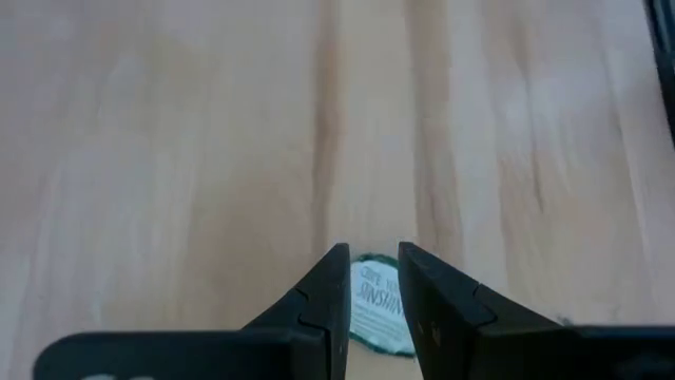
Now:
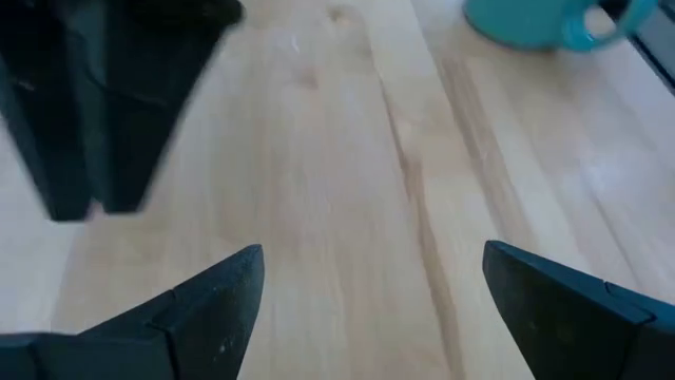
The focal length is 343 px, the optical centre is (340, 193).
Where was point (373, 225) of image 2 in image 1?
[259, 23]
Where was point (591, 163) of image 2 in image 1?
[528, 25]
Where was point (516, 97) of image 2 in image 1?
out of view
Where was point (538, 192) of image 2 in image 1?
[463, 39]
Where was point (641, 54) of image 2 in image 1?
out of view
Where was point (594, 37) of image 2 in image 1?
out of view
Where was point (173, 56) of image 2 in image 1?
out of view
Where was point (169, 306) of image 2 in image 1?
on the gripper
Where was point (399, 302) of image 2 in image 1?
[268, 114]
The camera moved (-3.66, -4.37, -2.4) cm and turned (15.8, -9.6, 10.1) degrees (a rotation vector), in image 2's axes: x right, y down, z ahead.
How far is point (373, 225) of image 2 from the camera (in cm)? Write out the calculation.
Match in image 1: (259, 23)
Lens distortion: small
With the camera's turn undone = (259, 23) rotated by (-15.8, 9.6, -10.1) degrees = (305, 142)
Parallax in y = 142 − 225 = -83 px
Pixels from centre = 142 − 193 = -51 px
Depth = (focal length × move down − pixels from centre × move ahead) ÷ parallax = (343 × (-4.37) − (-51) × (-2.4)) ÷ (-83) = (-1498.91 − 122.4) ÷ (-83) = -1621.31 ÷ (-83) = 19.5 cm
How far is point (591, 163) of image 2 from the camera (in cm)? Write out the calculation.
Match in image 1: (528, 25)
Lens distortion: small
With the camera's turn undone = (528, 25) rotated by (-15.8, 9.6, -10.1) degrees = (559, 86)
Parallax in y = 86 − 163 = -77 px
Pixels from centre = 86 − 193 = -107 px
Depth = (focal length × move down − pixels from centre × move ahead) ÷ parallax = (343 × (-4.37) − (-107) × (-2.4)) ÷ (-77) = (-1498.91 − 256.8) ÷ (-77) = -1755.71 ÷ (-77) = 22.8 cm
